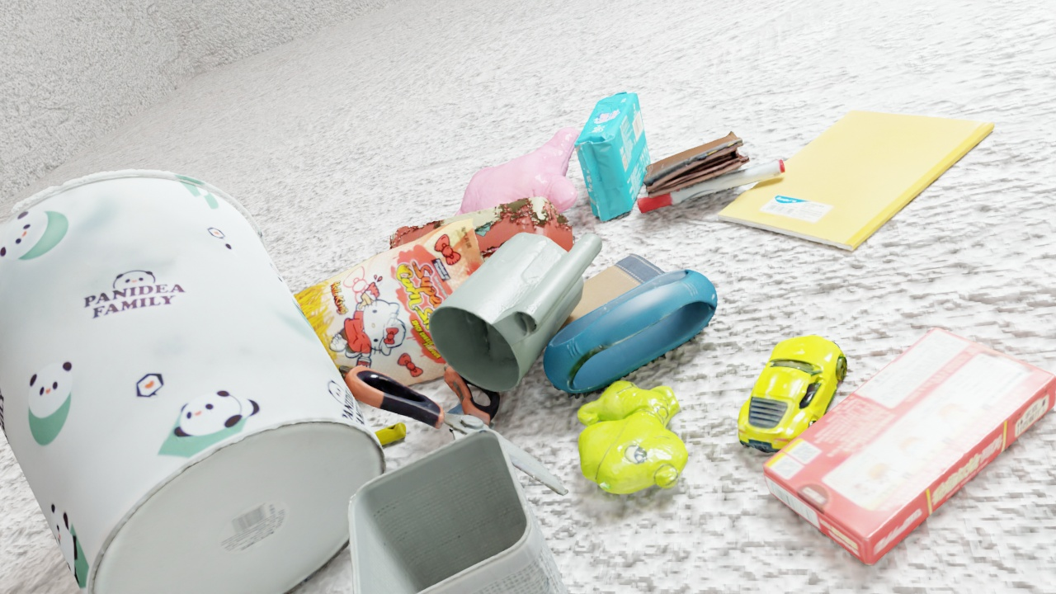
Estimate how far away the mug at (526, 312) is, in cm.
57.6
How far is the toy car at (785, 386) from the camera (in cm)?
49.2
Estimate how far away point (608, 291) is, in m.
0.624
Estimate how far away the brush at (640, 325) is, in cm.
56.2
